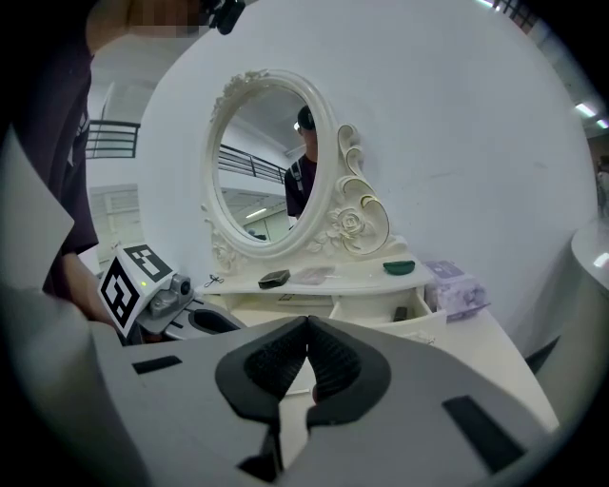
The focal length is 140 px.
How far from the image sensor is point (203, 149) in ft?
1.50

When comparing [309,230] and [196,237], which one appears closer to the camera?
[309,230]

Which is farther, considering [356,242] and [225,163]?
[225,163]

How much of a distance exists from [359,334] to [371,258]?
0.28 meters

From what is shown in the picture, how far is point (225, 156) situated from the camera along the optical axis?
3.17 metres

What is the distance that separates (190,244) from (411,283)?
3.096ft

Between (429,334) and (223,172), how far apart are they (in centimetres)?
442.8

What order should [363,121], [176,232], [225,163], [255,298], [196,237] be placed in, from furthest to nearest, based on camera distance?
[225,163] → [176,232] → [196,237] → [255,298] → [363,121]

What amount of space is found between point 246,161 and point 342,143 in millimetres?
4554

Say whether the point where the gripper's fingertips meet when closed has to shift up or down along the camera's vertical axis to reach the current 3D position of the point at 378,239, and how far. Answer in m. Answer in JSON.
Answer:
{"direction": "up", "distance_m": 0.070}

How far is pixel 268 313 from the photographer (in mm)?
387

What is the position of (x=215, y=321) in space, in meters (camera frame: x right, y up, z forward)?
(-0.127, -0.102, 0.165)

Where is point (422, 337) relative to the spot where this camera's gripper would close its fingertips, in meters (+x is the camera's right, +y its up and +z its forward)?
(0.141, -0.054, 0.019)

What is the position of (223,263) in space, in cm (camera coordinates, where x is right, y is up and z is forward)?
(-35.1, -7.2, 54.4)

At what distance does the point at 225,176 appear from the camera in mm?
3292

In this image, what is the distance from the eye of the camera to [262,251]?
1.449ft

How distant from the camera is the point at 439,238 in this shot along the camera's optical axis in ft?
0.94

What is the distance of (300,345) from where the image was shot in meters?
0.10

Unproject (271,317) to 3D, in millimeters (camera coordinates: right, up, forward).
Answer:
(-99, -194, 365)

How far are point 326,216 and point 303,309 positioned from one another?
25.1cm

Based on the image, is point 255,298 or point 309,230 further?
point 255,298

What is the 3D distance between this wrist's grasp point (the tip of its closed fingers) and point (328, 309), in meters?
0.26

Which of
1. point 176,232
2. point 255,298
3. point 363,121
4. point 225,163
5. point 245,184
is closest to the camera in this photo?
point 363,121

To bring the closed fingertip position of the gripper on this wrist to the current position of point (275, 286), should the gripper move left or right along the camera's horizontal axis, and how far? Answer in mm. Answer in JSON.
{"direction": "left", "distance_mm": 68}

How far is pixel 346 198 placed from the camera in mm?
322

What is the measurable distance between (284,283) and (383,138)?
428 mm

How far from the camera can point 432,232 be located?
29.0cm
